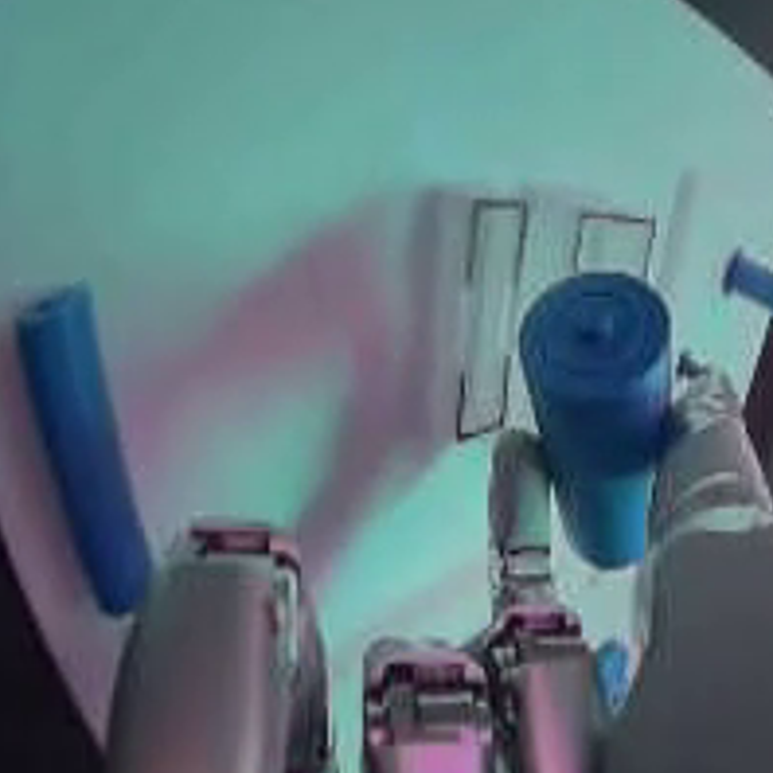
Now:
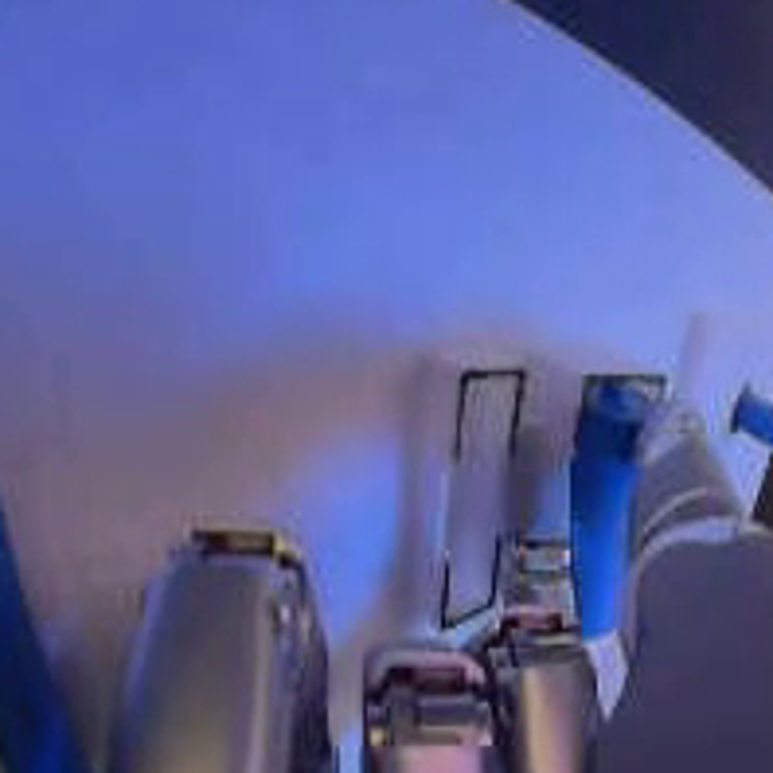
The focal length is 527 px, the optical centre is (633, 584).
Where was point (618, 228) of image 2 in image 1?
[612, 90]
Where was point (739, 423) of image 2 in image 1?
[734, 283]
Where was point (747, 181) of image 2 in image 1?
[735, 54]
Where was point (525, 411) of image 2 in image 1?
[527, 245]
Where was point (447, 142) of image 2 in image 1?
[459, 12]
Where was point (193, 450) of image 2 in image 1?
[246, 267]
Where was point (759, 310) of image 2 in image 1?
[751, 178]
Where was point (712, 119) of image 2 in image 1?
out of view
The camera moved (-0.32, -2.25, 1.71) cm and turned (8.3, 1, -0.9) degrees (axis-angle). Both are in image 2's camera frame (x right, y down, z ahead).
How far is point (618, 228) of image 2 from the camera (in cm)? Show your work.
Match in image 1: (612, 90)
Lens distortion: too large to triangulate
Depth ≈ 14.2 cm
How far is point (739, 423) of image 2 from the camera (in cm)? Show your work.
Match in image 1: (734, 283)
Lens distortion: too large to triangulate
Depth ≈ 25.0 cm
